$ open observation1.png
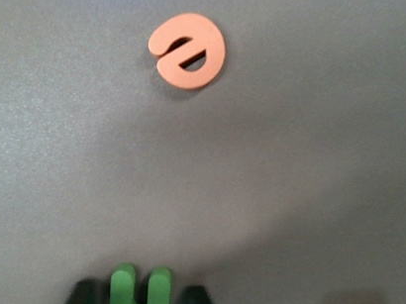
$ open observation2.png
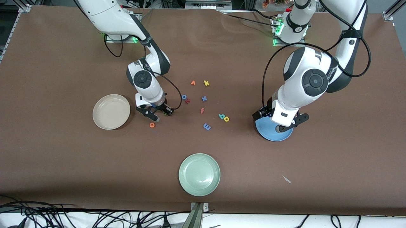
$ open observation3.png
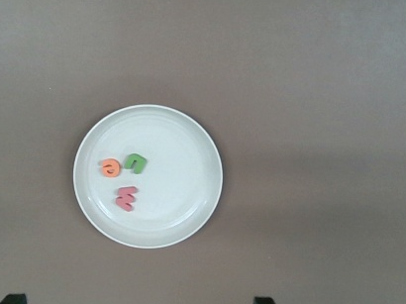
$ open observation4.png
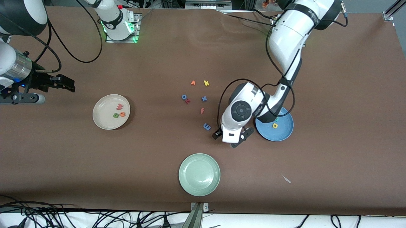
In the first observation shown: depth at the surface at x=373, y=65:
145mm
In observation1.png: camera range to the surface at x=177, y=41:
138mm
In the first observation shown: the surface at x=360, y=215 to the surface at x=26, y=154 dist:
132mm
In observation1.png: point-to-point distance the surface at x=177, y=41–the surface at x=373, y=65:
72mm
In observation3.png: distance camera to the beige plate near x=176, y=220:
537mm
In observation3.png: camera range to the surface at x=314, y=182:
553mm
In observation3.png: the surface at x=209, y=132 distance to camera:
525mm
